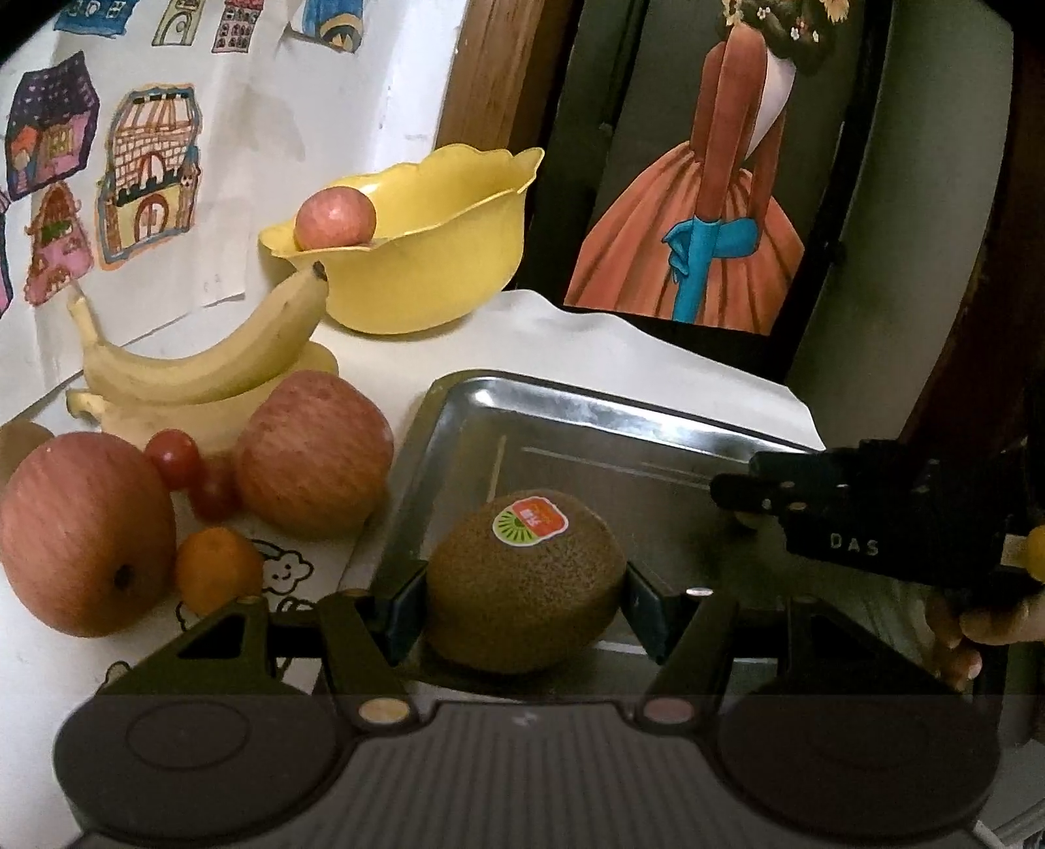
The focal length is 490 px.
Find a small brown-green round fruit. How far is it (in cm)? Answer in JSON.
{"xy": [524, 582], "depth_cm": 12.8}
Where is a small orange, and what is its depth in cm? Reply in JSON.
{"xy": [219, 567], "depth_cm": 13.3}
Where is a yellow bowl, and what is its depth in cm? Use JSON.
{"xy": [444, 249], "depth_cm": 27.6}
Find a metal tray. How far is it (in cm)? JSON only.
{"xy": [488, 434], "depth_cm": 27.0}
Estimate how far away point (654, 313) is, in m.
0.890
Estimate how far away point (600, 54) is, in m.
0.538
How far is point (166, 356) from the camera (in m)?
0.244
